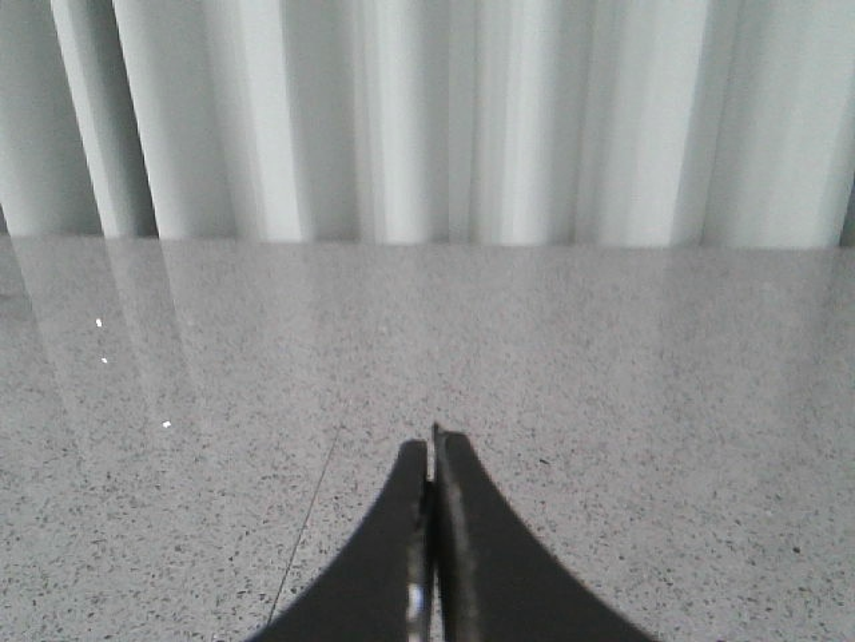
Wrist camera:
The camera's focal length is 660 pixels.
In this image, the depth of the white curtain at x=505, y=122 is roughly 0.650m.
